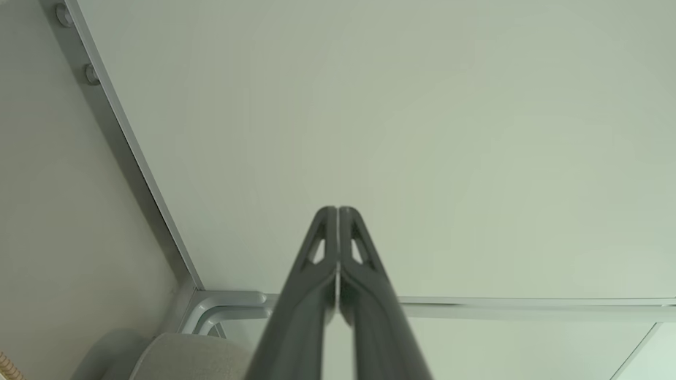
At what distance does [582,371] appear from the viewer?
3.046 ft

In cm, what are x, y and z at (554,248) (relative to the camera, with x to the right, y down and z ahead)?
(43.1, 11.7, 71.3)

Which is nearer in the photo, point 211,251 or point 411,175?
point 411,175

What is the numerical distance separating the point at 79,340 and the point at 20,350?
0.374 ft

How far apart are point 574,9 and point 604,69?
10.3cm

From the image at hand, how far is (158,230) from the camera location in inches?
33.02

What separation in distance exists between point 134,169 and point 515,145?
0.75 m

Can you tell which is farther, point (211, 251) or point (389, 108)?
point (211, 251)

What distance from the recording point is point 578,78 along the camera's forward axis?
51.9 cm

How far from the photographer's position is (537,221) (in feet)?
2.22

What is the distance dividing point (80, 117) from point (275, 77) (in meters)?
0.37

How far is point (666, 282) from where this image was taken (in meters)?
0.74

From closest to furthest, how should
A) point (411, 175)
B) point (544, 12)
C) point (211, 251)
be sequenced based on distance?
point (544, 12) → point (411, 175) → point (211, 251)

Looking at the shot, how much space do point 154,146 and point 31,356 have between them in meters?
0.38

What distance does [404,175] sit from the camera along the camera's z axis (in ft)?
2.12

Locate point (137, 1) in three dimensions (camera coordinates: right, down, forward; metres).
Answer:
(-0.290, -0.275, 0.503)

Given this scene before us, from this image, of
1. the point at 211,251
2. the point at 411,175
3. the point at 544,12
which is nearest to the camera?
the point at 544,12

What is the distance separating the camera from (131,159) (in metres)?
0.74

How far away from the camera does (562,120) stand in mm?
558

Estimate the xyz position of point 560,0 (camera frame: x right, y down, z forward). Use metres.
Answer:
(0.289, -0.247, 0.466)

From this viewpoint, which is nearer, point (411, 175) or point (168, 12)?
point (168, 12)

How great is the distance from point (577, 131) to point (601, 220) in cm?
20.6

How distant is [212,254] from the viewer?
31.56 inches
